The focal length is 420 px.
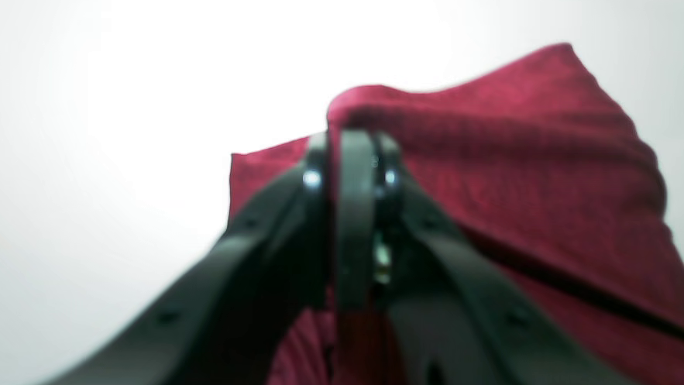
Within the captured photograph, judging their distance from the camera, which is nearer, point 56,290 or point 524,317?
point 524,317

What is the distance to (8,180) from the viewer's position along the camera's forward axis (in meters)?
0.206

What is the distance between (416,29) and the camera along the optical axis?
0.242 meters

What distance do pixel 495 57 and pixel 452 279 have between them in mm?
206

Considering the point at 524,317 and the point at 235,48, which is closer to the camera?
the point at 524,317

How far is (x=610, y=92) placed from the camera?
25.0 cm

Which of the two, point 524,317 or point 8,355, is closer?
point 524,317

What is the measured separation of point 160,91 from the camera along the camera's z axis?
22.2 centimetres

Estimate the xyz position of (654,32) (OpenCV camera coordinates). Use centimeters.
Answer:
(19.8, -10.2, 26.2)

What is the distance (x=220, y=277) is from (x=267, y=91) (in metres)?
0.170

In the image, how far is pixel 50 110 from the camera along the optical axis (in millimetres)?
216

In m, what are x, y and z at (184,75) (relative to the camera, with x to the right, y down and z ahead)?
(-0.084, -0.063, 0.225)

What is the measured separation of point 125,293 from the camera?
19.5 cm

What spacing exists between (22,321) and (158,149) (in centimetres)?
9.8

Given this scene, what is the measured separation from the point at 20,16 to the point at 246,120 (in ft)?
0.466

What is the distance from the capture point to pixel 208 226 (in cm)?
20.5

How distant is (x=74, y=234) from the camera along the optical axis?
20.1 centimetres

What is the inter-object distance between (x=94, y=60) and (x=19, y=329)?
0.138 m

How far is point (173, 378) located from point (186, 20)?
0.743 ft

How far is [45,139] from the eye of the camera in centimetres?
21.2

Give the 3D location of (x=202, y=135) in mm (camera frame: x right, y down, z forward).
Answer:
(-72, -30, 217)
